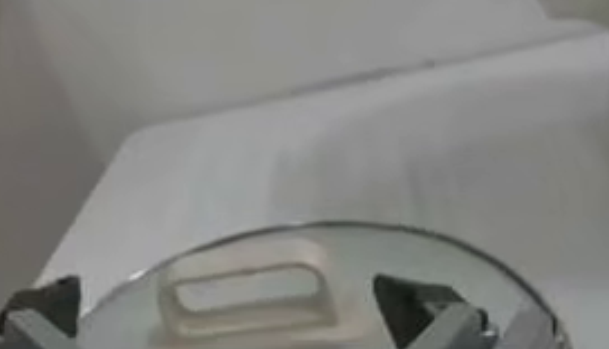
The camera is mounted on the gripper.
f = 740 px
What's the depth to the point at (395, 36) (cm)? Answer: 76.8 centimeters
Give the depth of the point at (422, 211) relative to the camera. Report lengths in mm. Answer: 510 millimeters
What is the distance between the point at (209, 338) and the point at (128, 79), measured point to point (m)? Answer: 0.465 meters
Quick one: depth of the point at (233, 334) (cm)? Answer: 37.4 centimeters
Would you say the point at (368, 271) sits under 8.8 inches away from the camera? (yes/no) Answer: no
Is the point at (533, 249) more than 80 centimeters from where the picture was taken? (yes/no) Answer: no
